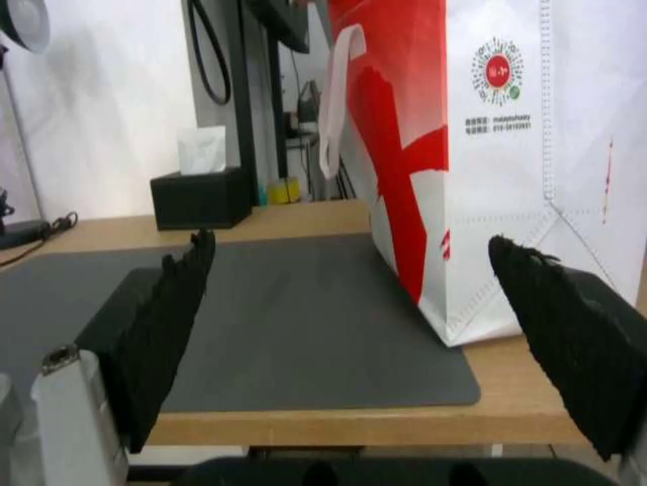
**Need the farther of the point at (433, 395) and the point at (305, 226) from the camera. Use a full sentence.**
Comparing the point at (433, 395) with the point at (305, 226), the object at greater depth is the point at (305, 226).

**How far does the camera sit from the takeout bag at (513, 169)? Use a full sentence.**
The camera is separated from the takeout bag at (513, 169) by 30.0cm.

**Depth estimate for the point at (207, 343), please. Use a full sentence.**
The point at (207, 343) is at a depth of 38.6cm.

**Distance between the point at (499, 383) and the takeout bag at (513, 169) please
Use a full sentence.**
The actual distance between the point at (499, 383) and the takeout bag at (513, 169) is close to 14.7cm.

